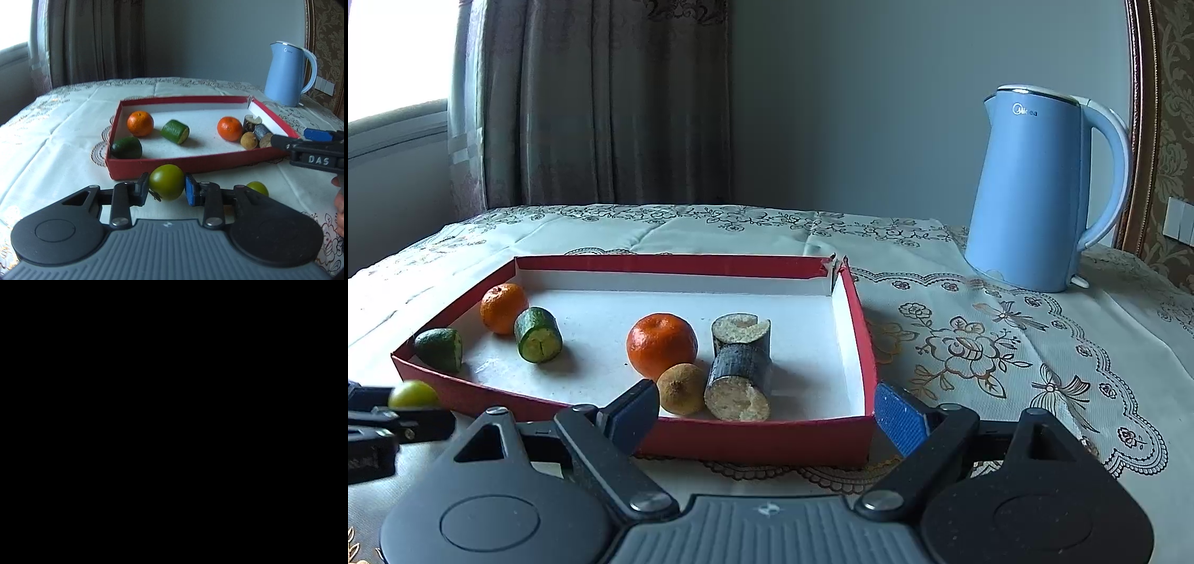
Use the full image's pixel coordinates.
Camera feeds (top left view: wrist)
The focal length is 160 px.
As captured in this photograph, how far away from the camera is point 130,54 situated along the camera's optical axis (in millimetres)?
1101

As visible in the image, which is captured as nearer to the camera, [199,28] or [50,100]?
[50,100]

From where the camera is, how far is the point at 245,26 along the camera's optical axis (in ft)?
2.656

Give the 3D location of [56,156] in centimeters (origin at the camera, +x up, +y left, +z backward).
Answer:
(-3.1, 17.9, -21.2)

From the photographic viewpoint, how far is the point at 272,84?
1.527 feet

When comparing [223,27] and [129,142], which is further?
[223,27]

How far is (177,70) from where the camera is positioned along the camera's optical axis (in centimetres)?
117.7

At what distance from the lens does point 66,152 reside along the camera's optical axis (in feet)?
0.729

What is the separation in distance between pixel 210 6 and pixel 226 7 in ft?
0.373

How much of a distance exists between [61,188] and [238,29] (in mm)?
1223

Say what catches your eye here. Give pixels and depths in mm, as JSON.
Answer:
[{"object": "red tray", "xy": [193, 165], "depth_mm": 182}, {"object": "small brown longan", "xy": [249, 140], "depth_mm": 225}, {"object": "cut green cylinder", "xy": [176, 132], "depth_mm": 230}, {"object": "round green fruit", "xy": [167, 182], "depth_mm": 125}, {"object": "orange mandarin", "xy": [140, 123], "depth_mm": 244}]

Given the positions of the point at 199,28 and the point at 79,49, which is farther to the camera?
the point at 199,28

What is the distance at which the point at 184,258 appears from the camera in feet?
0.135

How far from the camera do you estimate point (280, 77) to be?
0.430 meters

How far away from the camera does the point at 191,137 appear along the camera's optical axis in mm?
263

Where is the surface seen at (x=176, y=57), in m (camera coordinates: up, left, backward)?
(0.608, -0.063, -1.129)

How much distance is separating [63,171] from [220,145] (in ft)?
0.794

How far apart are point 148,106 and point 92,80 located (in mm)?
659
